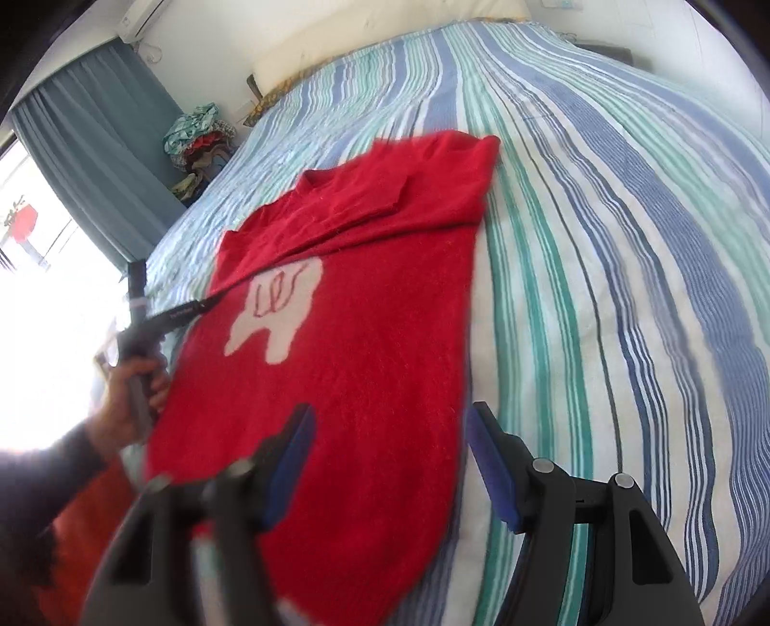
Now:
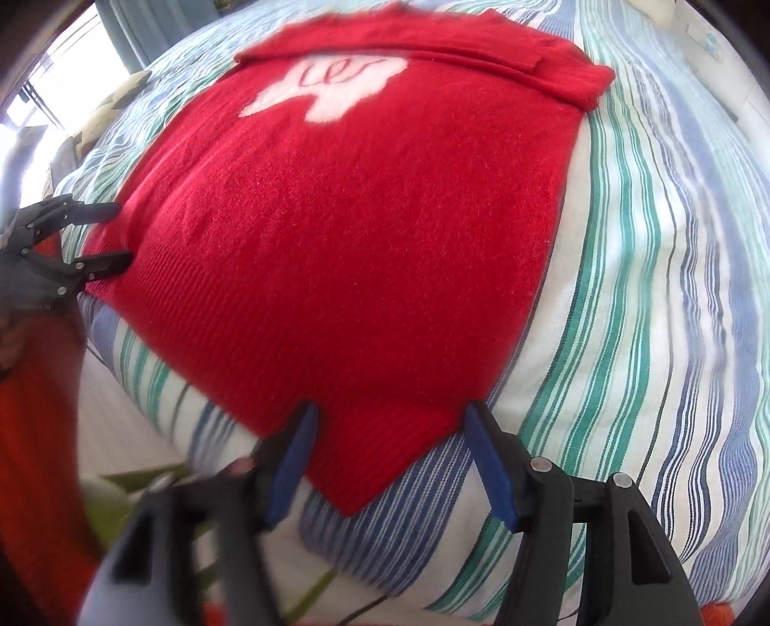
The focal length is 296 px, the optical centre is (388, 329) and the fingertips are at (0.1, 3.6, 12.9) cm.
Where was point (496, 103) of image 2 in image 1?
[391, 280]
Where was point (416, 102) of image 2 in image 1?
[334, 316]
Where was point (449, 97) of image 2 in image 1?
[355, 296]
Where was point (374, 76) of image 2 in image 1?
[302, 292]
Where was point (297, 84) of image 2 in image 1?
[254, 314]
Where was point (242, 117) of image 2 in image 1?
[225, 359]
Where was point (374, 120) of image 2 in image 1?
[311, 352]
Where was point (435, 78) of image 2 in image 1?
[343, 274]
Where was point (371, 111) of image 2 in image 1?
[308, 340]
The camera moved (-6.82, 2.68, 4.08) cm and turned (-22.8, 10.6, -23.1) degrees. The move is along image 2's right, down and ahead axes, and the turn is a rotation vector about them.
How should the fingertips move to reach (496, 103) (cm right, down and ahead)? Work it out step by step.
Same point in image 1: (391, 280)
Lens distortion: too large to triangulate
Depth by eye ≈ 13.5 cm
Right of the camera ≈ 6.7 cm
Down from the camera ≈ -14.1 cm
Offset = (right, down, depth) - fingertips = (6.7, -14.1, 13.5) - (0.1, 3.6, 12.9) = (6.6, -17.7, 0.6) cm
Between the fingers? no
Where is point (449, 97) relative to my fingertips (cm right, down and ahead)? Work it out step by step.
Same point in image 1: (355, 296)
Lens distortion: too large to triangulate
Depth by eye ≈ 13.8 cm
Right of the camera ≈ 3.8 cm
Down from the camera ≈ -14.3 cm
Offset = (right, down, depth) - fingertips = (3.8, -14.3, 13.8) - (0.1, 3.6, 12.9) = (3.7, -17.9, 0.9) cm
Between the fingers? no
